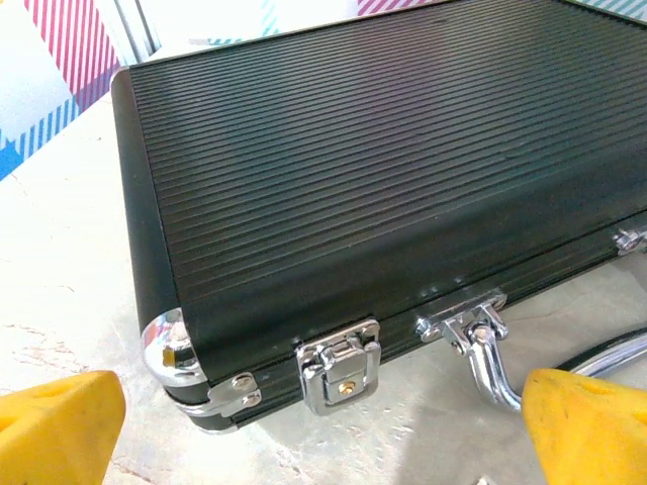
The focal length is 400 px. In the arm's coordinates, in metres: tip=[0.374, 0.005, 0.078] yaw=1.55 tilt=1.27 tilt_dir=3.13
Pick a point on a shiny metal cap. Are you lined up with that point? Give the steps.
Shiny metal cap: at (170, 344)
Going straight down, the gripper lands at: (326, 475)
Gap right in the image ≈ -0.039 m
Gap up in the image ≈ 0.014 m
Image right, in the arm's axes = (cos(yaw), sin(yaw)) = (cos(1.55), sin(1.55)) = (0.021, 1.000)
Image up, in the arm's axes = (-sin(yaw), cos(yaw)) = (-1.000, 0.021)
Move = gap right · image right + gap up · image up = -0.039 · (0.021, 1.000) + 0.014 · (-1.000, 0.021) = (-0.015, -0.039) m
Goal = tip + move = (0.374, 0.005) + (-0.015, -0.039) = (0.359, -0.034) m
Distance to move = √((-0.015)² + (-0.039)²) = 0.042 m
Lined up (within 0.02 m)? 0.042 ≥ 0.02, so no
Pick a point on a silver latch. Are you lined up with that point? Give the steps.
Silver latch: at (342, 374)
Going straight down, the gripper lands at: (326, 475)
Gap right in the image ≈ 0.006 m
Gap up in the image ≈ 0.018 m
Image right, in the arm's axes = (cos(yaw), sin(yaw)) = (cos(1.55), sin(1.55)) = (0.021, 1.000)
Image up, in the arm's axes = (-sin(yaw), cos(yaw)) = (-1.000, 0.021)
Move = gap right · image right + gap up · image up = 0.006 · (0.021, 1.000) + 0.018 · (-1.000, 0.021) = (-0.018, 0.006) m
Goal = tip + move = (0.374, 0.005) + (-0.018, 0.006) = (0.356, 0.011) m
Distance to move = √((-0.018)² + 0.006²) = 0.019 m
Lined up (within 0.02 m)? 0.019 < 0.02, so yes
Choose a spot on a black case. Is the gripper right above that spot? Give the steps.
Black case: at (384, 172)
Going straight down, the gripper lands at: (326, 475)
Gap right in the image ≈ 0.024 m
Gap up in the image ≈ 0.081 m
Image right, in the arm's axes = (cos(yaw), sin(yaw)) = (cos(1.55), sin(1.55)) = (0.021, 1.000)
Image up, in the arm's axes = (-sin(yaw), cos(yaw)) = (-1.000, 0.021)
Move = gap right · image right + gap up · image up = 0.024 · (0.021, 1.000) + 0.081 · (-1.000, 0.021) = (-0.080, 0.026) m
Goal = tip + move = (0.374, 0.005) + (-0.080, 0.026) = (0.294, 0.031) m
Distance to move = √((-0.080)² + 0.026²) = 0.084 m
Lined up (within 0.02 m)? 0.084 ≥ 0.02, so no
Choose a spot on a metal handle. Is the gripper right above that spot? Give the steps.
Metal handle: at (485, 354)
Going straight down, the gripper lands at: (326, 475)
Gap right in the image ≈ 0.055 m
Gap up in the image ≈ 0.029 m
Image right, in the arm's axes = (cos(yaw), sin(yaw)) = (cos(1.55), sin(1.55)) = (0.021, 1.000)
Image up, in the arm's axes = (-sin(yaw), cos(yaw)) = (-1.000, 0.021)
Move = gap right · image right + gap up · image up = 0.055 · (0.021, 1.000) + 0.029 · (-1.000, 0.021) = (-0.028, 0.056) m
Goal = tip + move = (0.374, 0.005) + (-0.028, 0.056) = (0.346, 0.061) m
Distance to move = √((-0.028)² + 0.056²) = 0.063 m
Lined up (within 0.02 m)? 0.063 ≥ 0.02, so no
